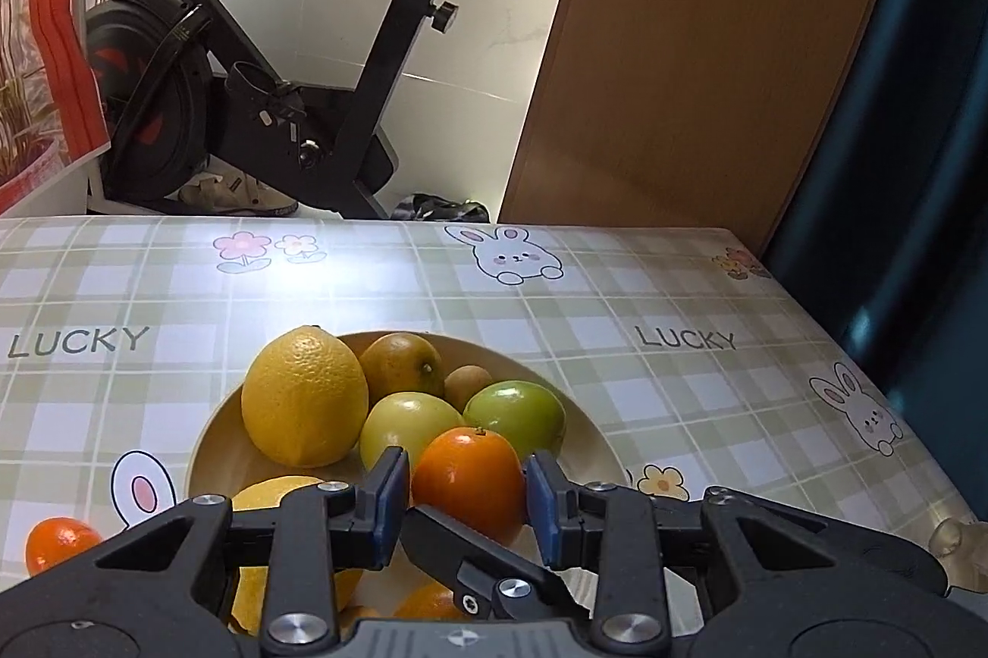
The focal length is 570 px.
please estimate depth for the small orange at (56, 539)
A rough figure will do.
16 centimetres
In the real world, how wide is the round yellow-green fruit at (305, 399)? A rough figure will do.
5 centimetres
Farther one, the exercise bike at (313, 142) or the beige bowl?
the exercise bike
Range to the round yellow-green fruit at (305, 399)? A rough figure will do.
21 centimetres
